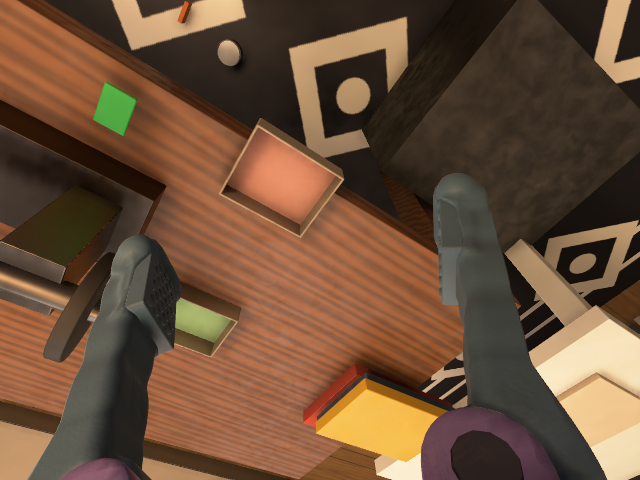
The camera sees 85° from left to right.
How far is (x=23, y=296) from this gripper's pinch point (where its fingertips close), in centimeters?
36.2

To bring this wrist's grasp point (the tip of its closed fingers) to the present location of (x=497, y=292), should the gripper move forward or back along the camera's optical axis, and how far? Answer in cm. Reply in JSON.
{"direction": "back", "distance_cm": 5.5}

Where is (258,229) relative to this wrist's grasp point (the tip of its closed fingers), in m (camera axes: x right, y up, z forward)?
(-0.087, 0.015, 0.405)

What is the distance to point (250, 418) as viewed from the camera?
81.6 cm

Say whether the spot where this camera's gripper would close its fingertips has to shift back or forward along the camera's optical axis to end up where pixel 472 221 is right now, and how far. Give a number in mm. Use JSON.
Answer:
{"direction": "back", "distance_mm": 33}

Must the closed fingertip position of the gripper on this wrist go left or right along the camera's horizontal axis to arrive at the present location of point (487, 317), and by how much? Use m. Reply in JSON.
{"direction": "right", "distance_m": 0.044}

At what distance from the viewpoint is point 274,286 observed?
603mm

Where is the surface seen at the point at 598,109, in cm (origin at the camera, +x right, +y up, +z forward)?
(63.1, 29.5, 79.3)

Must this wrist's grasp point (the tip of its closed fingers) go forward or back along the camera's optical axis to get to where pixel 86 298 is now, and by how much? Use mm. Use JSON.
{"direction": "forward", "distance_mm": 191}

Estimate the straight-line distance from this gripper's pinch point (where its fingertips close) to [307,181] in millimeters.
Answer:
371

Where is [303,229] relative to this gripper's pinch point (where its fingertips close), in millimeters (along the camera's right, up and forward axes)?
(-16, 14, 373)

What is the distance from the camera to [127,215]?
46.5 cm

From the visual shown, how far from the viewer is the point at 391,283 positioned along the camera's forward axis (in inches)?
23.94

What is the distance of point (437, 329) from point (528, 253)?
0.44 meters

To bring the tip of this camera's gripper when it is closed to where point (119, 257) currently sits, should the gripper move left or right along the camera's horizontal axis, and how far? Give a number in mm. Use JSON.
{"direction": "left", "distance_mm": 62}

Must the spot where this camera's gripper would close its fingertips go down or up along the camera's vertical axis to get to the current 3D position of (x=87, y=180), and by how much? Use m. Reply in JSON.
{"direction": "up", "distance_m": 0.073}

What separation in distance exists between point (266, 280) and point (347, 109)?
0.74 metres

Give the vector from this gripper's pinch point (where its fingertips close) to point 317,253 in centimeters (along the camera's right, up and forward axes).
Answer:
(0.4, -2.4, 43.3)

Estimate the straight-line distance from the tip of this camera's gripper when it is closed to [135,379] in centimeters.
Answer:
7.1

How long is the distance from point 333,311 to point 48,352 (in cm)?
41.9
